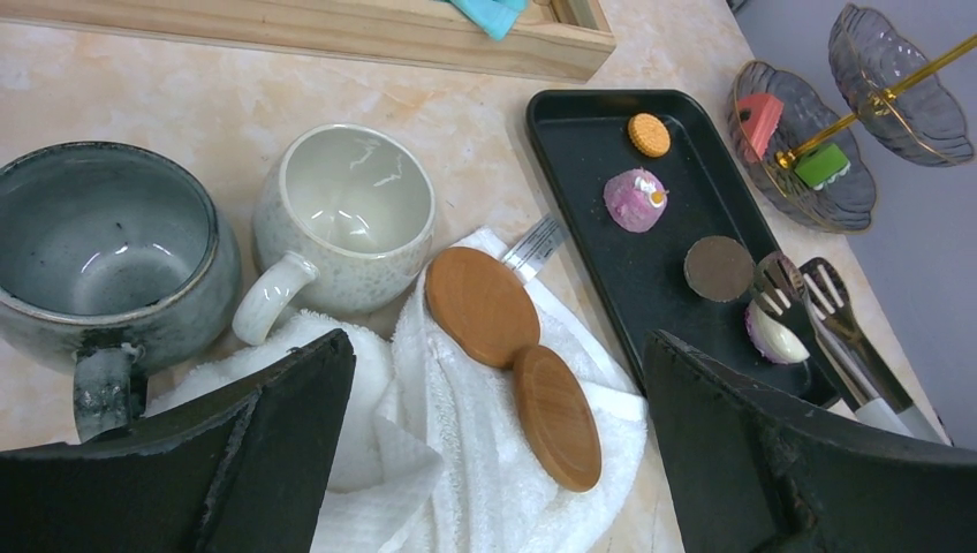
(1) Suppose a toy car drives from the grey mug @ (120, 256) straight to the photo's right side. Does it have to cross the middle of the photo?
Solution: yes
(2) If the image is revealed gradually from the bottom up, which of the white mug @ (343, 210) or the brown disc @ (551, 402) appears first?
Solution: the brown disc
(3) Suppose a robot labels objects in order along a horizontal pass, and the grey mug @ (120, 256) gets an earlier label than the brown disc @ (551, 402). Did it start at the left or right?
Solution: left
